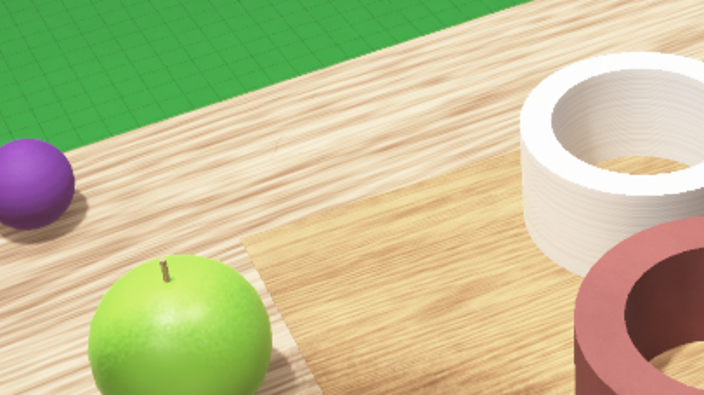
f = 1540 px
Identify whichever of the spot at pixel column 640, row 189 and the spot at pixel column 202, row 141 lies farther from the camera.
spot at pixel column 202, row 141
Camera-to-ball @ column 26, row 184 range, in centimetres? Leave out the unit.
66.8
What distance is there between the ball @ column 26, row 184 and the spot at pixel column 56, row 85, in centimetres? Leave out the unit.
164.2
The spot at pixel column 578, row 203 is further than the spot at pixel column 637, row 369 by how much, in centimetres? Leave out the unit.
8.8
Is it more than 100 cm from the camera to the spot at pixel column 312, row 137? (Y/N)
N.
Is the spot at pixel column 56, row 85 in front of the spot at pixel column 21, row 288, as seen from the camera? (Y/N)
N.
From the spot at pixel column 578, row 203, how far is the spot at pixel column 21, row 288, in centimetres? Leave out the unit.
23.6
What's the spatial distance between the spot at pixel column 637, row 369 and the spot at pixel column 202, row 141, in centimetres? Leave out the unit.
28.4
